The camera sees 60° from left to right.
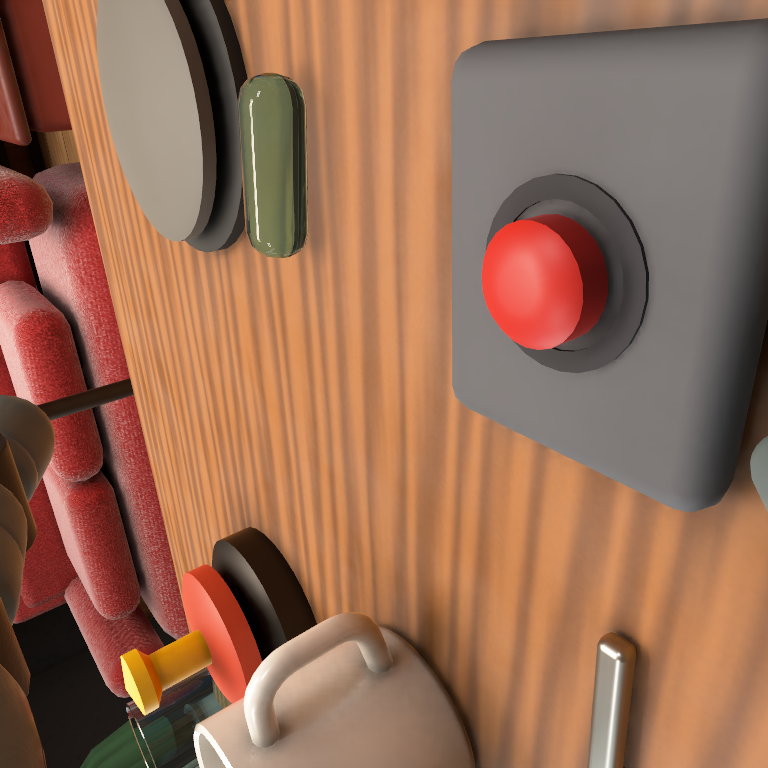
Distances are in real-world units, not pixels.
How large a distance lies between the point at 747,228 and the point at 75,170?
2.721 meters

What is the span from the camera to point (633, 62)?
12.0 cm

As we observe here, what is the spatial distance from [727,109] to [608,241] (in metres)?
0.032

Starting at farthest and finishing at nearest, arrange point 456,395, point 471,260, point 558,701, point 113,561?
1. point 113,561
2. point 558,701
3. point 456,395
4. point 471,260

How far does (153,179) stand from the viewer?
31.8cm

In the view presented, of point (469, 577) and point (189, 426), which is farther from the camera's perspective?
point (189, 426)

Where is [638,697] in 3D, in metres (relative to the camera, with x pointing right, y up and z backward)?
(0.074, -0.091, -0.193)

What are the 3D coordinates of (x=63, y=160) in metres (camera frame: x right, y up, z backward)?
(-1.744, 1.216, -3.625)

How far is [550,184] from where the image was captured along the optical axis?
0.141 m

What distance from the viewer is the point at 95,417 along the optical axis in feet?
8.663

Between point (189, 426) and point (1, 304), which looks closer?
point (189, 426)

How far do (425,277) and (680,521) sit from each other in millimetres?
103

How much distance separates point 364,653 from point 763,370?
0.652ft

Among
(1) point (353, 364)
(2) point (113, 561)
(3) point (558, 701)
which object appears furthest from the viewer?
(2) point (113, 561)

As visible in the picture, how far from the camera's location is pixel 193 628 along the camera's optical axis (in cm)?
42.0

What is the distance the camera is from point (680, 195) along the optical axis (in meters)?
0.120

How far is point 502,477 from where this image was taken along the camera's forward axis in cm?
21.3

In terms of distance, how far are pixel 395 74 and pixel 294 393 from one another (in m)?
0.162

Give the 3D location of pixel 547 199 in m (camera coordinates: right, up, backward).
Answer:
(0.035, 0.040, -0.143)

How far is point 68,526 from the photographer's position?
8.762 ft

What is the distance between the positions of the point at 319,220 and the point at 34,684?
230.44 inches

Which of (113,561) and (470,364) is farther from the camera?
(113,561)

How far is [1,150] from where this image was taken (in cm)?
388.2
